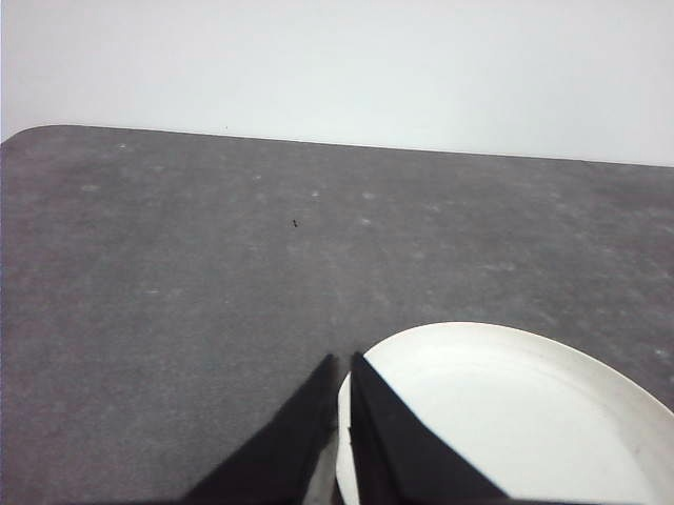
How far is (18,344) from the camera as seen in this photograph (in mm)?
298

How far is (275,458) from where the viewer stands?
7.6 centimetres

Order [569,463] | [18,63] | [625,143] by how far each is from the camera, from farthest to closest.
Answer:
[625,143] → [18,63] → [569,463]

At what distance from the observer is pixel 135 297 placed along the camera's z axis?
353 millimetres

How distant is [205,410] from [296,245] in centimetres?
20.7

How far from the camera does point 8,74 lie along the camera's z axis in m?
0.621

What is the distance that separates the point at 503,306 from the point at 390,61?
1.454 feet

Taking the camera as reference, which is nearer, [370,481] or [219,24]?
[370,481]

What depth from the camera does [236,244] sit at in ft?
1.434

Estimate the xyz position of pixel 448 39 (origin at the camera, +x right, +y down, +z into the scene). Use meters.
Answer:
(0.149, -0.310, 0.695)

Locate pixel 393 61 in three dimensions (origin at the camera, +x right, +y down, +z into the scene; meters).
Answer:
(0.070, -0.279, 0.698)

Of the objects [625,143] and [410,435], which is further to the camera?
[625,143]

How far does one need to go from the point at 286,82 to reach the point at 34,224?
39.2 cm

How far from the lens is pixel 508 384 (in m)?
0.317

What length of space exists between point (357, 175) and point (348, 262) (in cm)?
23.1

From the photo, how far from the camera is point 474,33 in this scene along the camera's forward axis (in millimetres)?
697

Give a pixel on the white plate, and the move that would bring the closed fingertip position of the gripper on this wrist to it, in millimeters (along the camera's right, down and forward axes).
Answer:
[506, 422], offset (96, 73, 167)

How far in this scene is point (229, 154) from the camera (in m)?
0.647
